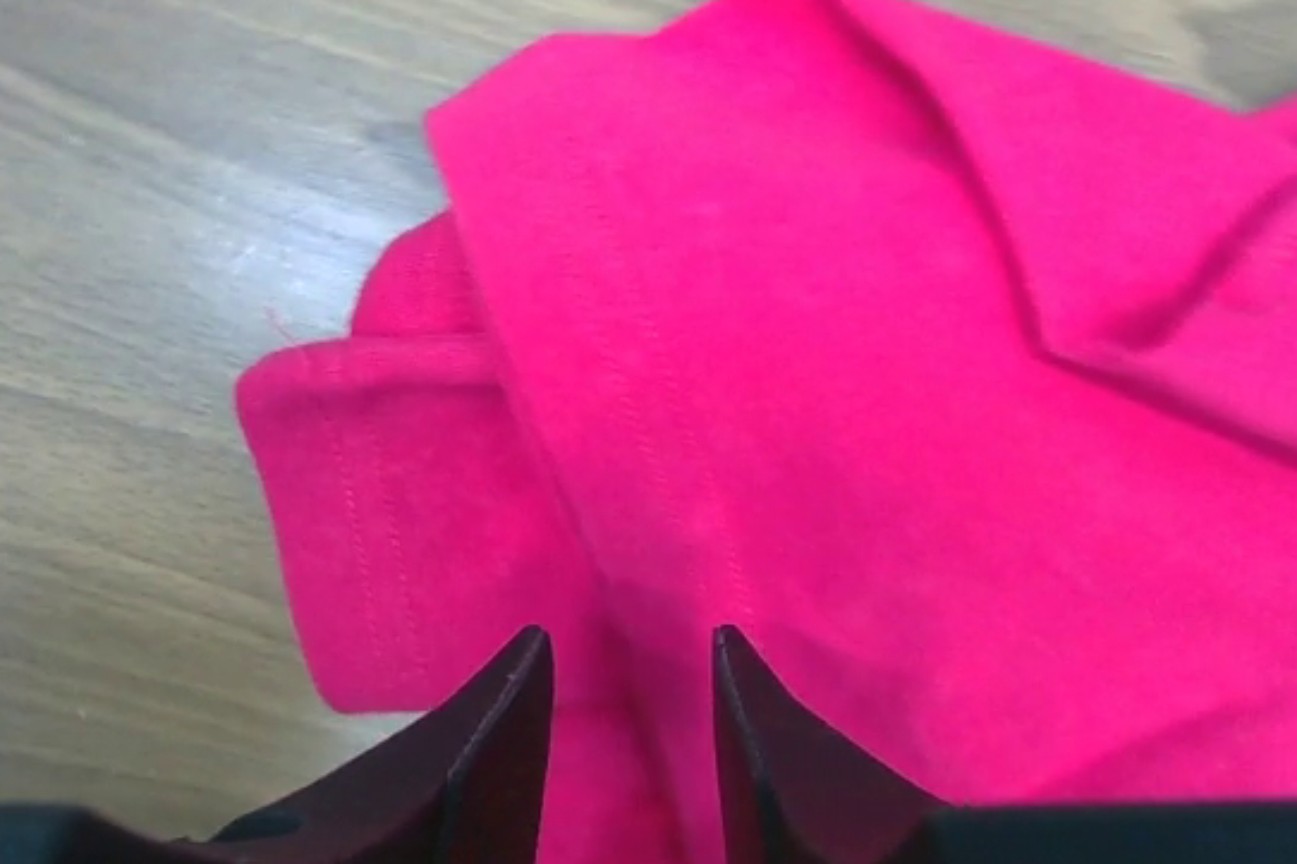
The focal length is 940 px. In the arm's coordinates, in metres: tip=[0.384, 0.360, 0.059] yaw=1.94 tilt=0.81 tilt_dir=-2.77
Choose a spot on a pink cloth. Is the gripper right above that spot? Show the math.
Pink cloth: pixel (841, 321)
Where the gripper would land: (628, 636)
Offset right in the image: about 0.033 m
Offset up in the image: about 0.050 m
Image right, in the arm's axes = (cos(yaw), sin(yaw)) = (cos(1.94), sin(1.94)) = (-0.361, 0.933)
Image up, in the arm's axes = (-sin(yaw), cos(yaw)) = (-0.933, -0.361)
Move = offset right * image right + offset up * image up = 0.033 * (-0.361, 0.933) + 0.050 * (-0.933, -0.361) = (-0.059, 0.013) m
New position = tip + move = (0.384, 0.360) + (-0.059, 0.013) = (0.325, 0.373) m
Length of the move = sqrt((-0.059)^2 + 0.013^2) = 0.060 m
Lined up (within 0.02 m)? 0.060 >= 0.02, so no
